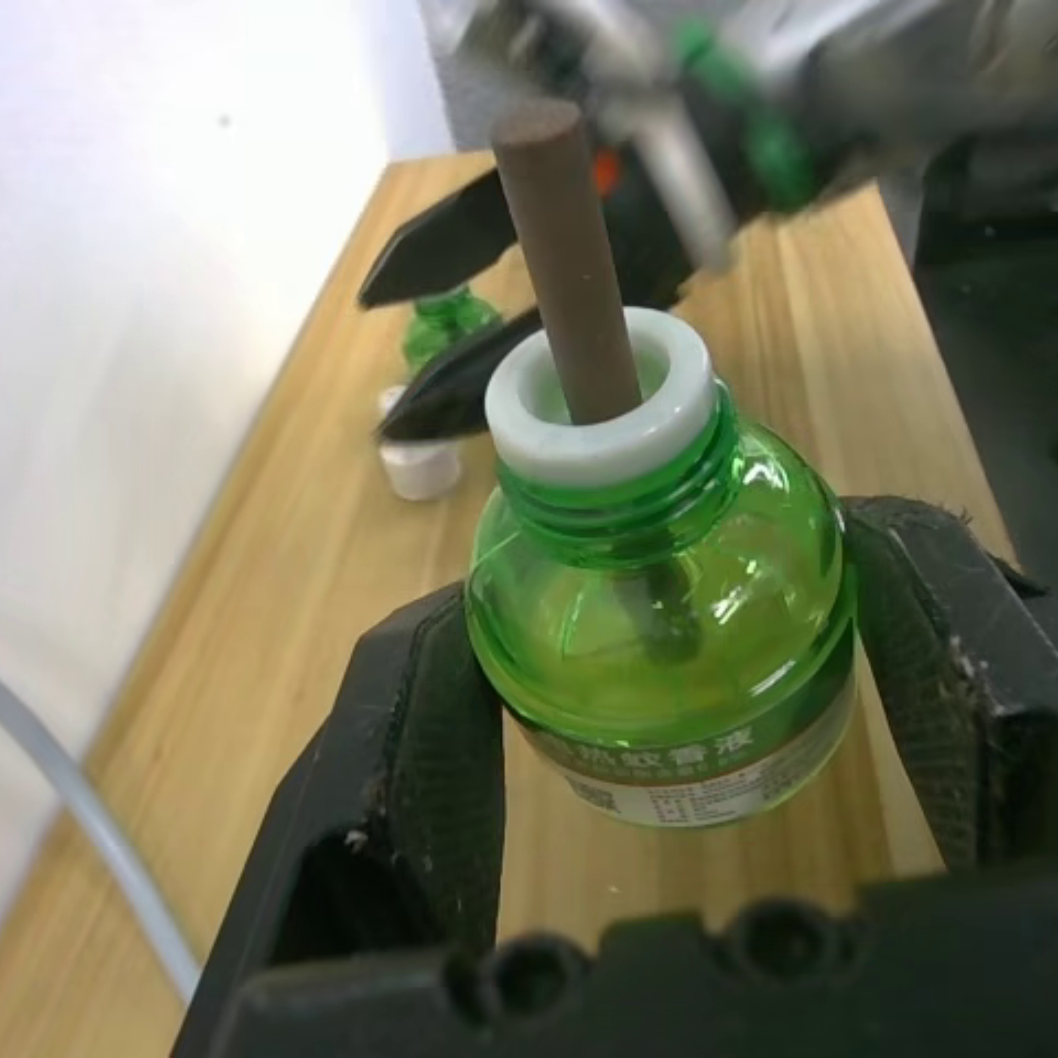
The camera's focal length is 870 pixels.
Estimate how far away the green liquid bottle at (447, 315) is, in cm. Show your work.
Physical span ≈ 3.6 cm
Endpoints: (403, 345), (477, 297)
Span in the image = √((477 - 403)² + (345 - 297)²) = 88 px
Distance from the camera = focal length × physical span / span in the image = 870 × 3.6 / 88 = 35.6 cm
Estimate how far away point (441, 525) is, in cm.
32.2
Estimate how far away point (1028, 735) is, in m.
0.063
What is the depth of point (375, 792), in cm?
6.6
